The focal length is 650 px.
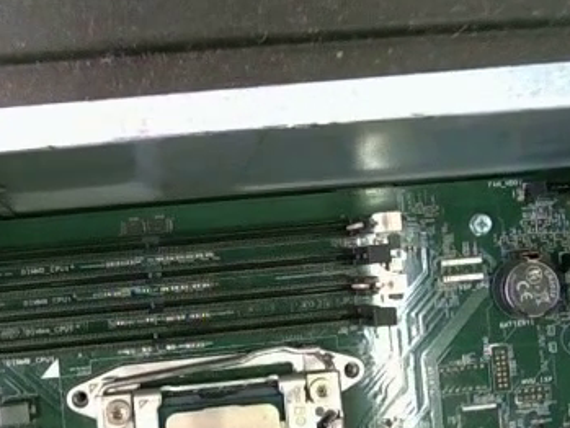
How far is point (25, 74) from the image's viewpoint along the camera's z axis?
0.239 feet

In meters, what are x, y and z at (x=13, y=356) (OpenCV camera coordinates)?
(-0.090, 0.047, 0.204)

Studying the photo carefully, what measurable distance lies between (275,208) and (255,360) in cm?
5.3

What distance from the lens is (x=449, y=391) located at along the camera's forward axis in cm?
23.4

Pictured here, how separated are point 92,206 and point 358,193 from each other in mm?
92

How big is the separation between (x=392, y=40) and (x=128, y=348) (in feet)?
0.531

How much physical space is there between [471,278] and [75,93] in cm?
19.2

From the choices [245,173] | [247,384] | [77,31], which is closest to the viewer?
[77,31]

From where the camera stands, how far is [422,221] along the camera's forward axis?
0.781 feet

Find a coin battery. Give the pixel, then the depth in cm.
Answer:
(528, 286), 23.7 cm

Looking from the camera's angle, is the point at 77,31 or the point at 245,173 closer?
the point at 77,31

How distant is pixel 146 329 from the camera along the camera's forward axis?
0.213 meters

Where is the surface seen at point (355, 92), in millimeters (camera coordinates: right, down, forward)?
(8, -14, 80)

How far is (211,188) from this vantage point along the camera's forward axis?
20.4 centimetres

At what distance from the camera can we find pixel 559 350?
0.243 metres

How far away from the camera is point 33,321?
0.679ft

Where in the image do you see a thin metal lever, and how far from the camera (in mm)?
(178, 368), 214 mm

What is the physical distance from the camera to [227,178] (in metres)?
0.193
